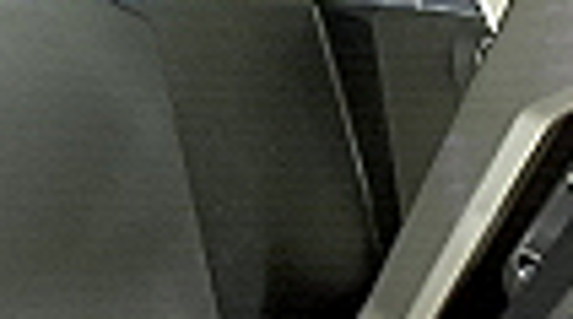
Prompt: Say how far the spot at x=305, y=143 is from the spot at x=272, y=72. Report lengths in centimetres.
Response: about 6.3 centimetres

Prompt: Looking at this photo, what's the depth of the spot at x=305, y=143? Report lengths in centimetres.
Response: about 41.0 centimetres

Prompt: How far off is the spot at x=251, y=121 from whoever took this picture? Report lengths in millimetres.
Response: about 379 millimetres

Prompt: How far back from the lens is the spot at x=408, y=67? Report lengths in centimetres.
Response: about 45.6 centimetres

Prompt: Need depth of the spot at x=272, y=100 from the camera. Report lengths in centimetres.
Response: about 39.7 centimetres

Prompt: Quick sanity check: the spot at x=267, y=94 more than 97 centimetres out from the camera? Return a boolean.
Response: false

